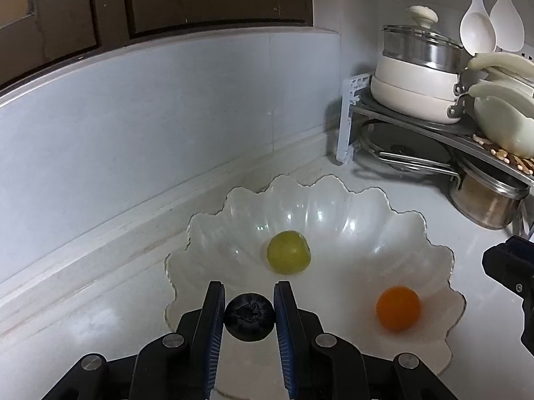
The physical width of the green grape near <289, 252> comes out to 4.6 cm.
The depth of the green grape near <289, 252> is 27.8 cm.
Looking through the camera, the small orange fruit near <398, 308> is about 21.7 cm away.
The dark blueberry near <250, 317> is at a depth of 11.1 cm.
